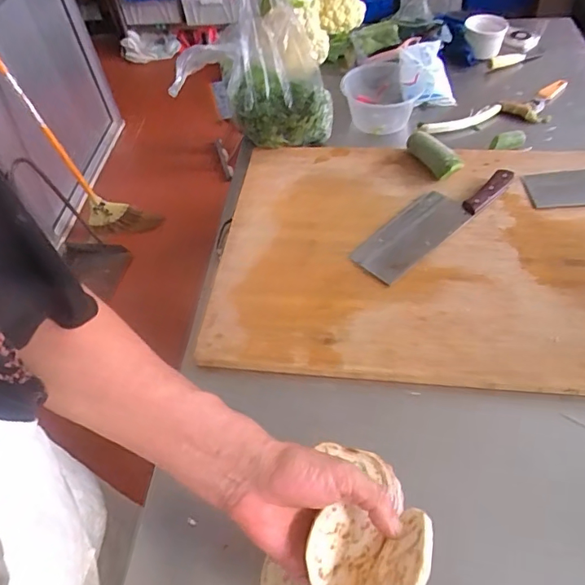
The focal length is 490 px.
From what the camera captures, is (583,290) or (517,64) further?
(517,64)

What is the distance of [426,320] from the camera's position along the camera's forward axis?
717 millimetres

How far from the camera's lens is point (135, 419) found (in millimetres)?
387

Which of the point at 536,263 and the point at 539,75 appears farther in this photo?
the point at 539,75

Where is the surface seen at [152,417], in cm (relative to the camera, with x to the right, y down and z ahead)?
(-10.9, 9.7, 38.6)

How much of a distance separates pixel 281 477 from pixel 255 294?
42.3cm

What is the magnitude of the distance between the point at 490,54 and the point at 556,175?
0.492 m

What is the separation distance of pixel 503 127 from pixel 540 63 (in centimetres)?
30.0

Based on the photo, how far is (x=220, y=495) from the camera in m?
0.383

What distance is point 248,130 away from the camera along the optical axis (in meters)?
1.002

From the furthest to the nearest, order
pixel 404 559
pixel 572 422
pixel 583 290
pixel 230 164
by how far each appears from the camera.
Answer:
pixel 230 164
pixel 583 290
pixel 572 422
pixel 404 559

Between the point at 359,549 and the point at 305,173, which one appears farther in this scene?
the point at 305,173

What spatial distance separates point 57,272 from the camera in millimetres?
340

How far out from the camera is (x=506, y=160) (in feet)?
3.033

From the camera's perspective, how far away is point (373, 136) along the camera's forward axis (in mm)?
1079

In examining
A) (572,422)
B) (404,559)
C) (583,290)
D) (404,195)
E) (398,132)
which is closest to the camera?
(404,559)

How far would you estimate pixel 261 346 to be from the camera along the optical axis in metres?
0.710

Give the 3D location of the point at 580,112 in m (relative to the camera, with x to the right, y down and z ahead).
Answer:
(0.622, -0.388, 1.054)

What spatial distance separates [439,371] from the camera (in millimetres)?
664

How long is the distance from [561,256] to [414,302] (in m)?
0.255

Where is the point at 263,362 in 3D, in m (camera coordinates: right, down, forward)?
(-0.041, 0.099, 0.696)

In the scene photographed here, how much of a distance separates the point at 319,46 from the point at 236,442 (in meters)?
1.000
